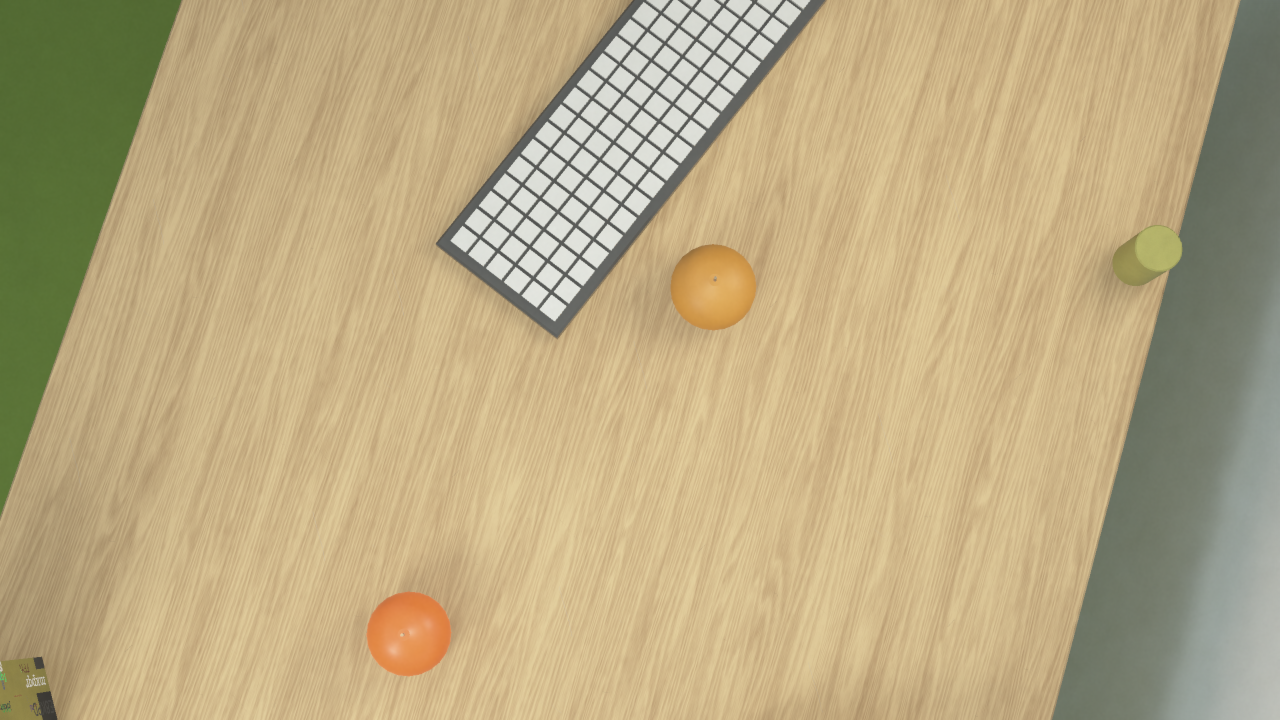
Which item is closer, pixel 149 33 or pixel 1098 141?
pixel 1098 141

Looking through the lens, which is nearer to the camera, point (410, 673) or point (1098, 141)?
point (410, 673)

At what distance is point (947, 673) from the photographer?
1.373 m

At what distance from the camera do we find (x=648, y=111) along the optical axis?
1422 mm

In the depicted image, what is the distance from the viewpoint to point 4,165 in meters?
2.082

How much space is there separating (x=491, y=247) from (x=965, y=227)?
401 millimetres

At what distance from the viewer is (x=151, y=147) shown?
143.3 centimetres

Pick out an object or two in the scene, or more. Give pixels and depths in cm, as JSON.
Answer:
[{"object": "cylinder", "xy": [1147, 255], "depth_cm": 135.2}]

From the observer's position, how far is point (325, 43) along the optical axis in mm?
1446

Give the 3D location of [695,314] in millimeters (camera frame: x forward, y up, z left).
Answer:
(1362, 37, -45)

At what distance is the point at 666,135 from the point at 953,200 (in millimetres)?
250

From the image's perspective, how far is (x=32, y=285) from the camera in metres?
2.061

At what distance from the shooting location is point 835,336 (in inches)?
55.55

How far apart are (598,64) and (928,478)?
445 mm

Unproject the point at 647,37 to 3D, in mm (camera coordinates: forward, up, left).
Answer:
(1429, 274, -6)

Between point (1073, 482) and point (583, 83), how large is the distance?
529 mm

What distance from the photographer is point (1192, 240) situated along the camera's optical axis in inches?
72.10

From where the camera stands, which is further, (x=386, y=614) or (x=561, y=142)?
(x=561, y=142)
